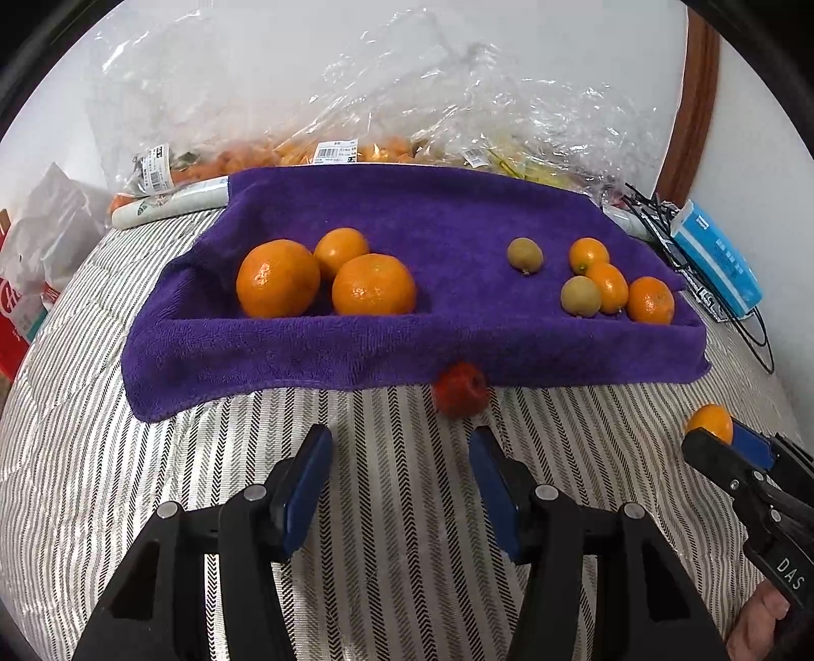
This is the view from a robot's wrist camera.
Q1. Estimate how far from the lens the purple towel is.
(A) 24 cm
(B) 40 cm
(C) 14 cm
A1. A

Q2. Is the width of the small red fruit above 1 cm?
(A) Yes
(B) No
A2. A

Q3. What's the camera's distance to the small red fruit?
(A) 22 cm
(B) 12 cm
(C) 39 cm
A3. B

